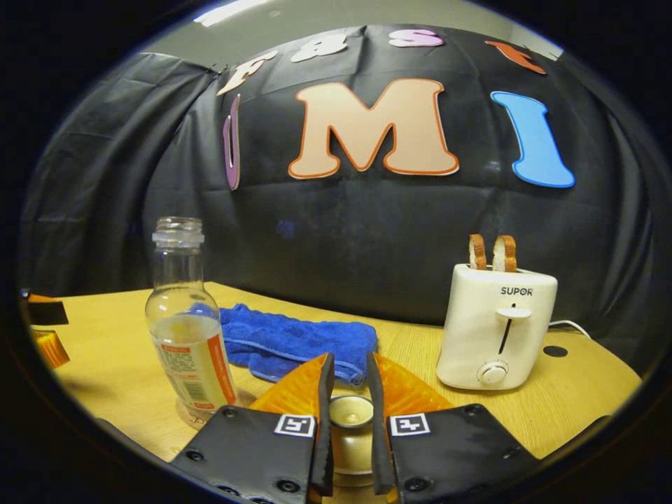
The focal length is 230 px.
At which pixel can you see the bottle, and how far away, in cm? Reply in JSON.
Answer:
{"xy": [188, 328], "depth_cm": 12.7}

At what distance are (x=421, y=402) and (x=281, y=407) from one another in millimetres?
61

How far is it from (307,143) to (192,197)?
58.6cm

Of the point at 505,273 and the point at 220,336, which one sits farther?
the point at 505,273

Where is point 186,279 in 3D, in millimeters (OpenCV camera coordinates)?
(-114, 22, 140)

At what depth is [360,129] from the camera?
0.456 metres

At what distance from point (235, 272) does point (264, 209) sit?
26.9 cm

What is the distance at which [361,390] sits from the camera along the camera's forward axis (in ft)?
0.763

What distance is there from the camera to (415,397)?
0.076 metres

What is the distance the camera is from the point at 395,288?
48.9 centimetres

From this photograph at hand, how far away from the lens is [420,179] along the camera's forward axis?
42.8 centimetres

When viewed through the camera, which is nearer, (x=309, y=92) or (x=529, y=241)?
(x=529, y=241)

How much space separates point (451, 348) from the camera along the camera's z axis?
0.221 m

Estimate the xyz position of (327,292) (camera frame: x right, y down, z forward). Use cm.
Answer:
(-2.2, 11.8, 57.0)

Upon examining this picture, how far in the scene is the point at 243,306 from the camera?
0.482m

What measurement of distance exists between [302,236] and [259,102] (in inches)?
22.87

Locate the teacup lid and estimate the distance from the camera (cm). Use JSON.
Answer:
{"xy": [349, 414], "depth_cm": 8.7}

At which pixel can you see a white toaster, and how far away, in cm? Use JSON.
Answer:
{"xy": [498, 325], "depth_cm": 17.9}

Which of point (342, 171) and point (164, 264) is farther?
point (342, 171)

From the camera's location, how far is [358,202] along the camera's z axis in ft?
1.601
